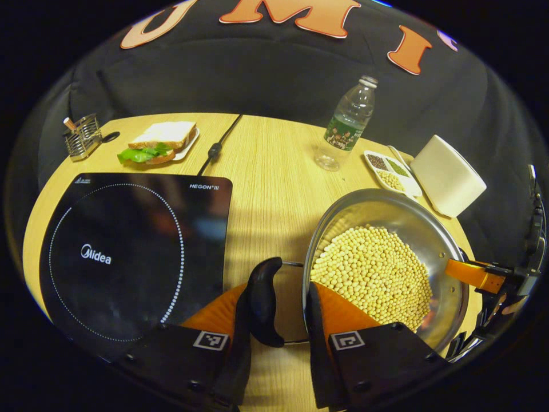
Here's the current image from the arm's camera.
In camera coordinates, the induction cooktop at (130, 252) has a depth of 13.6 cm.
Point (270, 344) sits 8.7 cm from the camera.
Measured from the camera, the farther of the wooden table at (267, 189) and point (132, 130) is point (132, 130).
